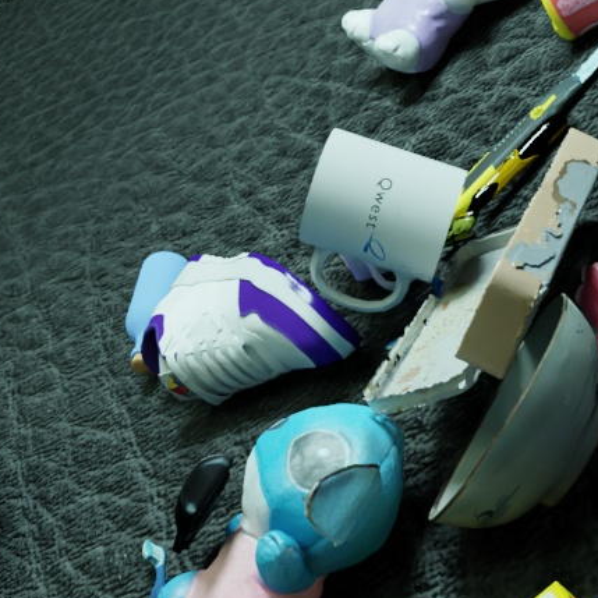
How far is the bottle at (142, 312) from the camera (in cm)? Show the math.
Opposite edges: (171, 251), (131, 368)
Real span across the view ≈ 11.0 cm
Span in the image = sqrt((171 - 131)^2 + (368 - 251)^2) = 124 px
Focal length ≈ 1280 px
Depth = focal length * real span / span in the image = 1280 * 11.0 / 124 = 113.5 cm
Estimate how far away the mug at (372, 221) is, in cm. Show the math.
Opposite edges: (397, 147), (344, 309)
Real span across the view ≈ 12.0 cm
Span in the image = sqrt((397 - 344)^2 + (309 - 147)^2) = 170 px
Depth = focal length * real span / span in the image = 1280 * 12.0 / 170 = 90.4 cm
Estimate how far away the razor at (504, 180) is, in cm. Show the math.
Opposite edges: (562, 117), (445, 245)
Real span across the view ≈ 13.2 cm
Span in the image = sqrt((562 - 445)^2 + (245 - 117)^2) = 173 px
Depth = focal length * real span / span in the image = 1280 * 13.2 / 173 = 97.7 cm
